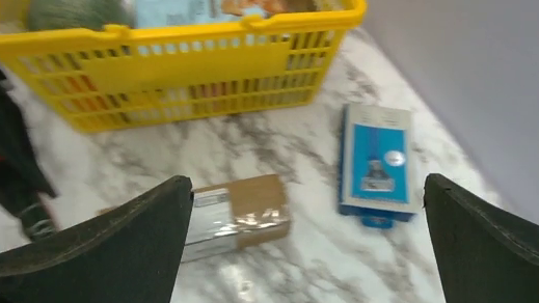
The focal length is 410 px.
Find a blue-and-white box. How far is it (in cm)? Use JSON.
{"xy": [377, 180], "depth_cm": 64.1}
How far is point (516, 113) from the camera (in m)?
0.602
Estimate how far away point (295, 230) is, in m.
0.605
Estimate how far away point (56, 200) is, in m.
0.570
